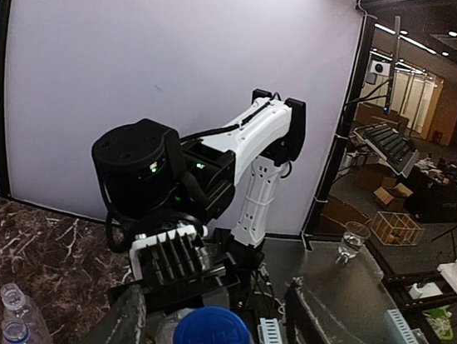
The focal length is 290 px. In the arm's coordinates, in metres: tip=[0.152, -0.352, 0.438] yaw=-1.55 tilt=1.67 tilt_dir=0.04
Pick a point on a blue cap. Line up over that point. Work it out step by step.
Blue cap: pixel (212, 325)
Where the gripper would land: (211, 315)
Error right in the image: about 0.001 m
Error up in the image: about -0.003 m
Image right, in the arm's axes = (cos(yaw), sin(yaw)) = (cos(-1.55), sin(-1.55)) = (0.021, -1.000)
Image up, in the arm's axes = (-sin(yaw), cos(yaw)) = (1.000, 0.021)
Move = error right * image right + error up * image up = 0.001 * (0.021, -1.000) + (-0.003) * (1.000, 0.021) = (-0.003, -0.001) m
Goal = tip + move = (0.152, -0.352) + (-0.003, -0.001) = (0.149, -0.353) m
Distance to move = sqrt((-0.003)^2 + (-0.001)^2) = 0.003 m
Lined up before moving (within 0.02 m)? 0.003 < 0.02, so yes
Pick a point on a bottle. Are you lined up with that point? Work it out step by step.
Bottle: pixel (20, 306)
Where the gripper would land: (211, 315)
Error right in the image: about -0.210 m
Error up in the image: about 0.118 m
Image right, in the arm's axes = (cos(yaw), sin(yaw)) = (cos(-1.55), sin(-1.55)) = (0.021, -1.000)
Image up, in the arm's axes = (-sin(yaw), cos(yaw)) = (1.000, 0.021)
Move = error right * image right + error up * image up = -0.210 * (0.021, -1.000) + 0.118 * (1.000, 0.021) = (0.114, 0.212) m
Goal = tip + move = (0.152, -0.352) + (0.114, 0.212) = (0.266, -0.140) m
Distance to move = sqrt(0.114^2 + 0.212^2) = 0.241 m
Lined up (within 0.02 m)? 0.241 >= 0.02, so no
